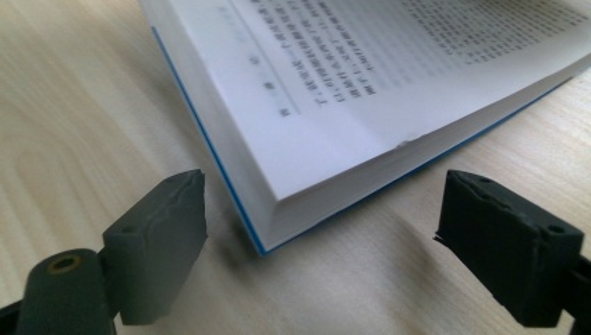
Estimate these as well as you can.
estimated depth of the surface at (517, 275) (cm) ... 6.6
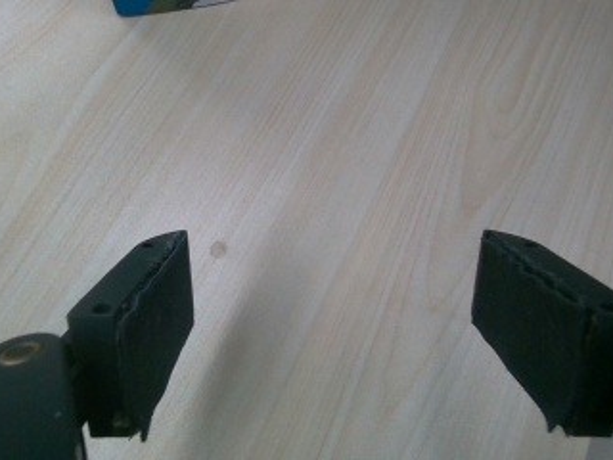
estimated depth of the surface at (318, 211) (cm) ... 16.1
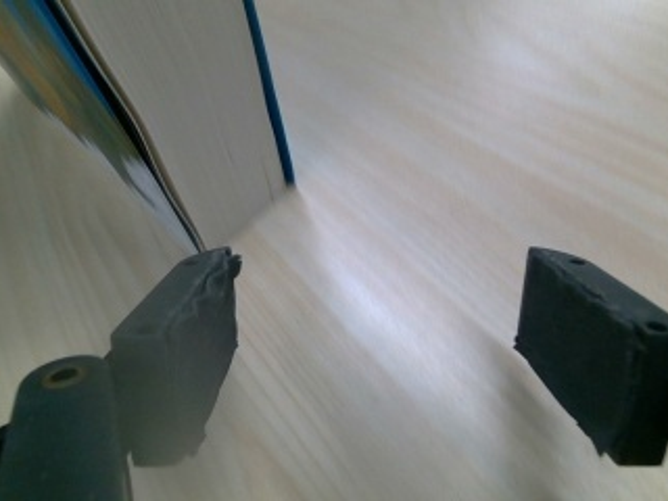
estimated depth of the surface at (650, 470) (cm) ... 8.7
